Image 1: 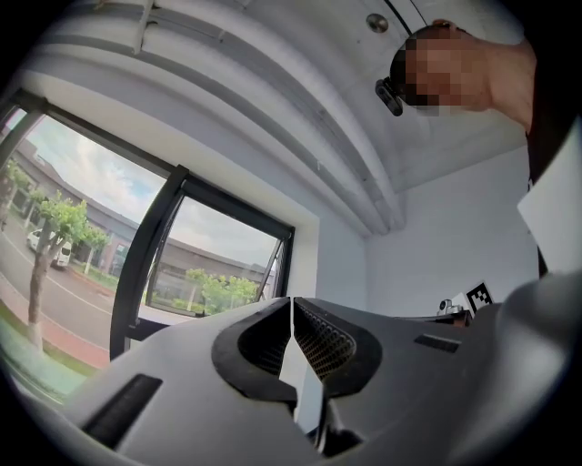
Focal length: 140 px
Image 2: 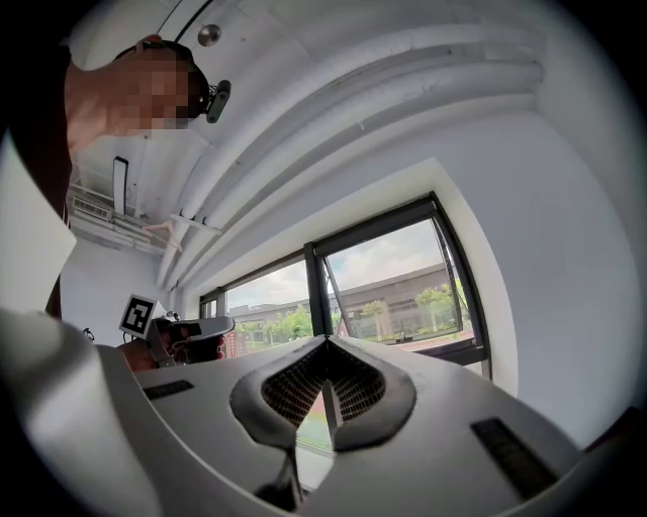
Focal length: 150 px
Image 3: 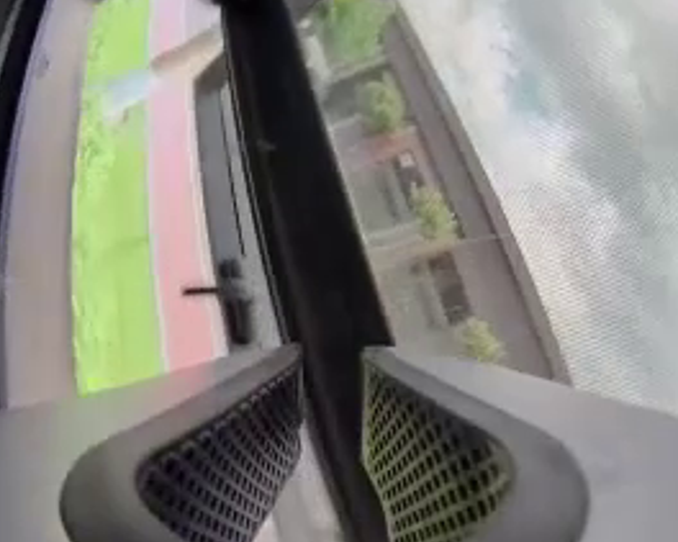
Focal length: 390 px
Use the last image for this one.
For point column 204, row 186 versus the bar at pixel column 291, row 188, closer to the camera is the bar at pixel column 291, row 188.
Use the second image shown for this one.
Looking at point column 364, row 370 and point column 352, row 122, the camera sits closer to point column 364, row 370.
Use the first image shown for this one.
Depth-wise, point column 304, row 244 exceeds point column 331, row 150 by 27.6 cm.
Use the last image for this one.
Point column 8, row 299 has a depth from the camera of 27.2 cm.
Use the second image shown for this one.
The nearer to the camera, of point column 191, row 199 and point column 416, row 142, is point column 416, row 142.
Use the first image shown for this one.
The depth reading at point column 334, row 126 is 157.8 cm.
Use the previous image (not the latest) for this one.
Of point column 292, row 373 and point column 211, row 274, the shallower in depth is point column 292, row 373.
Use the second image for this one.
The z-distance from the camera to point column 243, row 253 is 116.8 cm.
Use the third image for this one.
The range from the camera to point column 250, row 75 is 17.0 cm.
